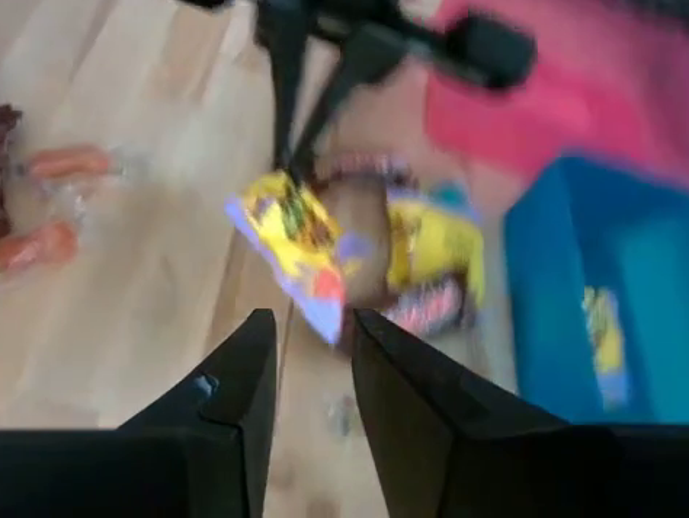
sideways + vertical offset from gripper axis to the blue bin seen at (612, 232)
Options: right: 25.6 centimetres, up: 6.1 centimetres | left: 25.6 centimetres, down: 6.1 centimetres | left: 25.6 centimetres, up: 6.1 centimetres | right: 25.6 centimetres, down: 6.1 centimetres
right: 25.6 centimetres, down: 6.1 centimetres
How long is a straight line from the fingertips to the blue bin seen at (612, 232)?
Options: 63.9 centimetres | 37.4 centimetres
37.4 centimetres
